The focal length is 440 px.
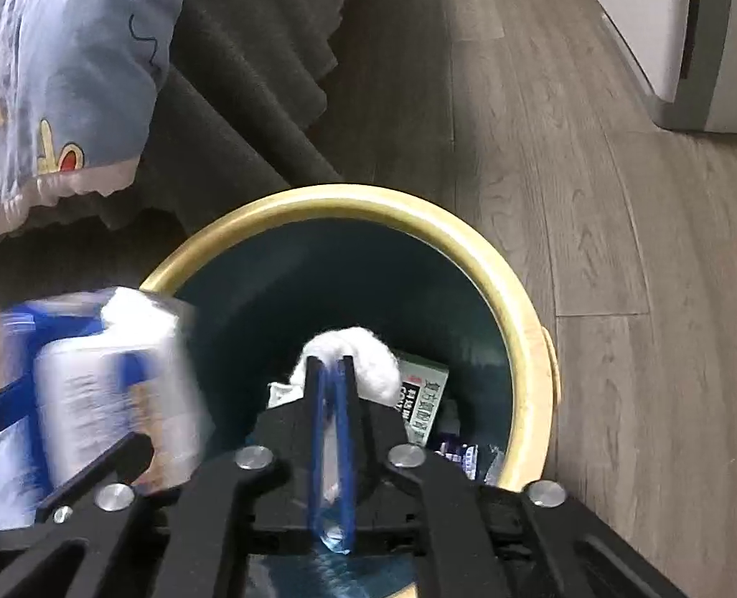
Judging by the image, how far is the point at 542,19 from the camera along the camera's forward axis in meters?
0.749

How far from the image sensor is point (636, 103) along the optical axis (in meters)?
0.581

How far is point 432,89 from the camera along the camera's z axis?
70.5 centimetres

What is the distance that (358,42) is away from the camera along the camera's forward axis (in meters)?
0.852

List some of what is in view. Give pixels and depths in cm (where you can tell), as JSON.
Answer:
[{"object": "crumpled white tissue", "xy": [378, 363]}, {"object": "blue wipes pack", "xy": [106, 389], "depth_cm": 16.7}]

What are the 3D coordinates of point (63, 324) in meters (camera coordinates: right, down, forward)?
(-0.144, 0.015, 0.174)

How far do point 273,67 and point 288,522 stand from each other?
0.453 m

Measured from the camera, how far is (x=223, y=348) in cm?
32.0

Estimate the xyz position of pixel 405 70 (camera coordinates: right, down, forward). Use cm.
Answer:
(7.7, -42.9, 75.4)

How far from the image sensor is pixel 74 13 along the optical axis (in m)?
0.182

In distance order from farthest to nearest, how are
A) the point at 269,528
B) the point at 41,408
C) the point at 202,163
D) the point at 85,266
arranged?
the point at 85,266, the point at 202,163, the point at 41,408, the point at 269,528

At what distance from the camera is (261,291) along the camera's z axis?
0.313 meters

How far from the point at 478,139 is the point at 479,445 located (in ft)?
1.465

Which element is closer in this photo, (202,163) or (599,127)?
(202,163)

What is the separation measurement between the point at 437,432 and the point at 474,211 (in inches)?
11.69

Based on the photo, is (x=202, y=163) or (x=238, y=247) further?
(x=202, y=163)

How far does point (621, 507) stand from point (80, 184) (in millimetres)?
530

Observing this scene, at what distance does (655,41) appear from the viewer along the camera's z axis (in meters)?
0.468
